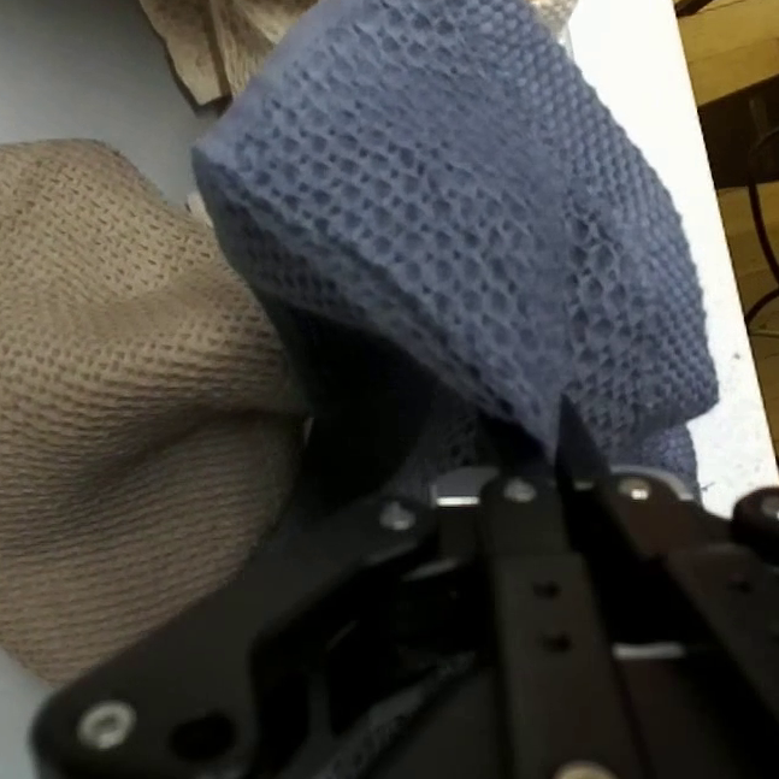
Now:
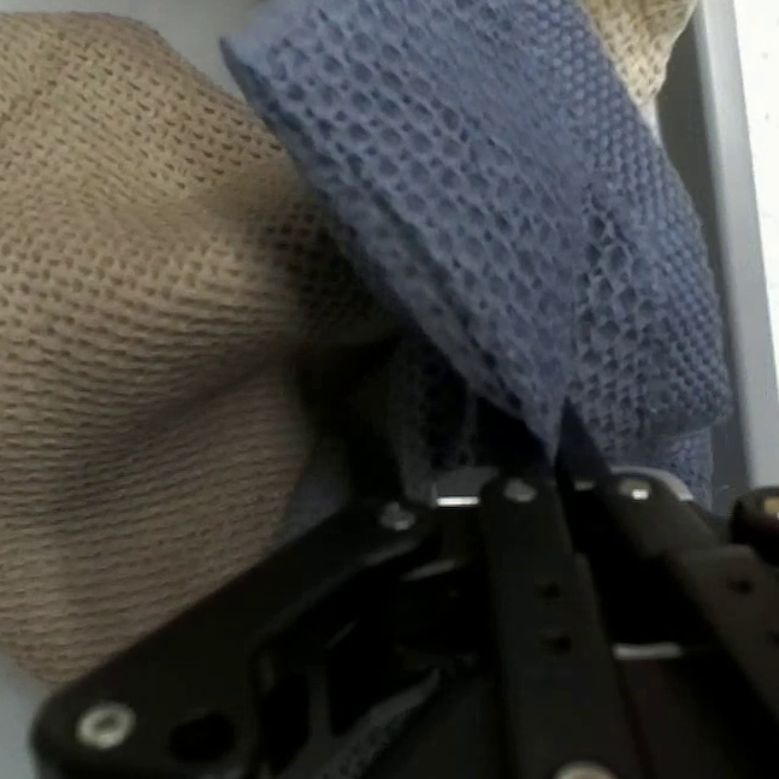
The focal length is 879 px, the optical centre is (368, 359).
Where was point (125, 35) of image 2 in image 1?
[87, 160]
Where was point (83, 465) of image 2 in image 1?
[62, 506]
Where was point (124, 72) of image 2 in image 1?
[87, 192]
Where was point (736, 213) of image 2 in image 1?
hidden
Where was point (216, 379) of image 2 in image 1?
[161, 435]
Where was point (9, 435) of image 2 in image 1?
[1, 485]
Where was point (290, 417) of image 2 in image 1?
[230, 460]
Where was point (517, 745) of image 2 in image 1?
on the gripper
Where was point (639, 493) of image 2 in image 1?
on the gripper
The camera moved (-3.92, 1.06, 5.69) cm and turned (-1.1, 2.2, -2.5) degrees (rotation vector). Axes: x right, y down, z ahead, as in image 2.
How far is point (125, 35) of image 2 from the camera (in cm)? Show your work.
In image 1: (87, 160)
Lens distortion: small
Without the rotation = (87, 160) rotated by (1.1, -2.2, 2.5) degrees = (57, 126)
Shift in y = 126 - 35 = 91 px
Pixels from centre = 126 - 359 = -233 px
Depth = (focal length * move down - pixels from centre * move ahead) / shift = (879 * 1.06 - (-233) * 5.69) / 91 = (931.74 - (-1325.77)) / 91 = 2257.51 / 91 = 24.8 cm
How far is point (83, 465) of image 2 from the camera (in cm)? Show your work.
In image 1: (62, 506)
Lens distortion: small
Without the rotation = (62, 506) rotated by (1.1, -2.2, 2.5) degrees = (19, 476)
Shift in x = 19 - 83 = -64 px
Pixels from centre = 19 - 368 = -349 px
Depth = (focal length * move right - pixels from centre * move ahead) / shift = (879 * (-3.92) - (-349) * 5.69) / (-64) = (-3445.68 - (-1985.81)) / (-64) = -1459.87 / (-64) = 22.8 cm
